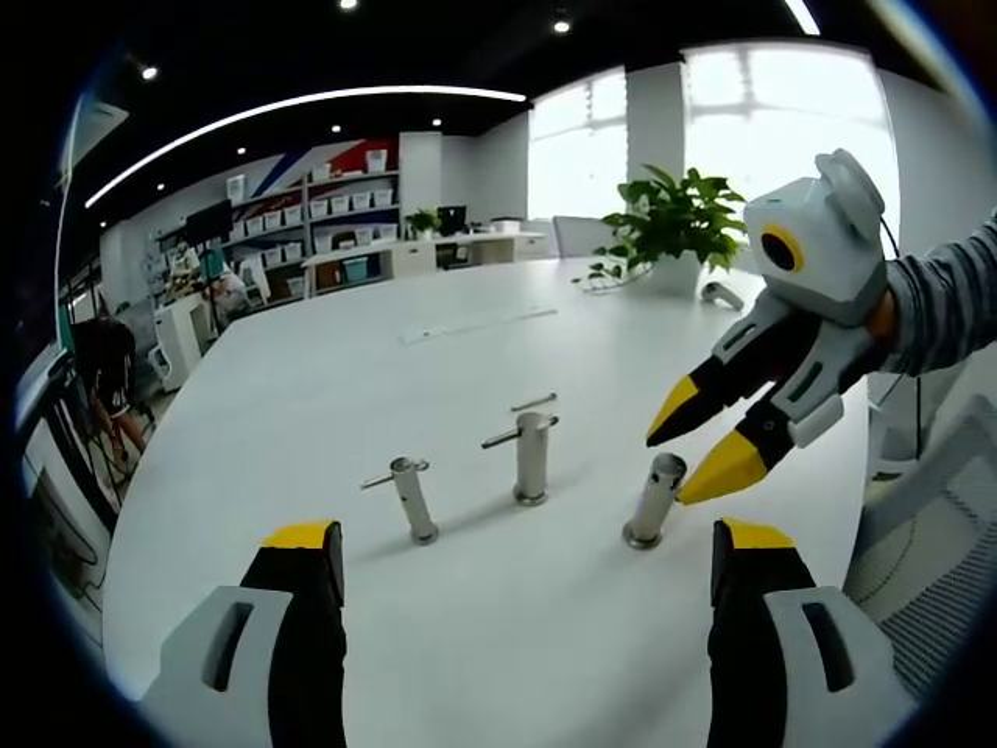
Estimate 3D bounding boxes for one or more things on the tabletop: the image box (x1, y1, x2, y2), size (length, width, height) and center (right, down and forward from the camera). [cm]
metal cylinder: [623, 452, 687, 550], [1.9, 1.8, 6.6], [8.8, 7.7, 16.2] cm
metal cylinder: [389, 457, 438, 545], [1.3, 1.2, 6.3], [-4.9, 7.7, 17.5] cm

